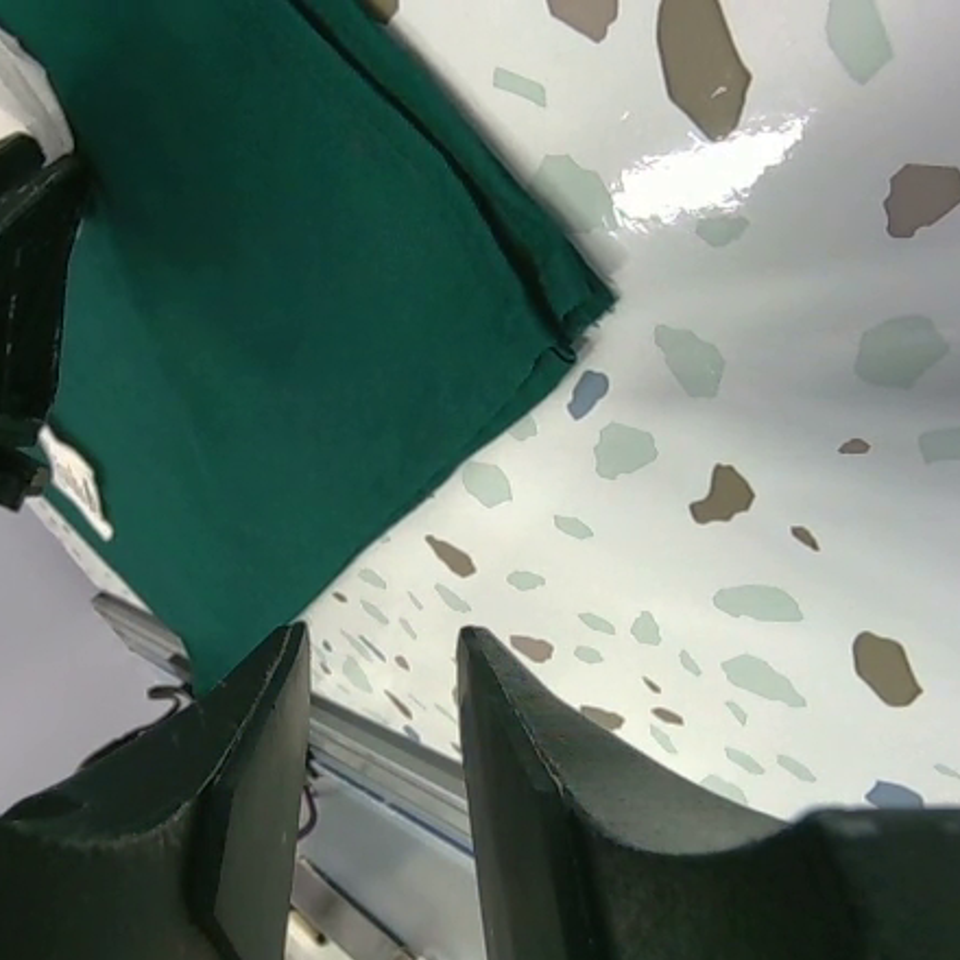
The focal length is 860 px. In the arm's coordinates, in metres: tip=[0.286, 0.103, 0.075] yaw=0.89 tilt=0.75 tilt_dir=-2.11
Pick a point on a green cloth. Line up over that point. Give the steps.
Green cloth: pixel (321, 295)
Going straight down, the gripper lands at: (609, 420)
Error right in the picture ≈ -0.080 m
Error up in the picture ≈ -0.009 m, after correcting for the viewing angle (in raw pixels, the point is above the landing spot)
Picture right, in the arm's axes = (cos(yaw), sin(yaw)) = (cos(0.89), sin(0.89)) = (0.629, 0.777)
Picture up, in the arm's axes = (-sin(yaw), cos(yaw)) = (-0.777, 0.629)
Move = error right × picture right + error up × picture up = -0.080 × (0.629, 0.777) + (-0.009) × (-0.777, 0.629) = (-0.043, -0.068) m
Goal = tip + move = (0.286, 0.103) + (-0.043, -0.068) = (0.243, 0.035) m
Length of the move = √((-0.043)² + (-0.068)²) = 0.080 m
Lined up before the move (within 0.02 m)? 0.080 ≥ 0.02, so no
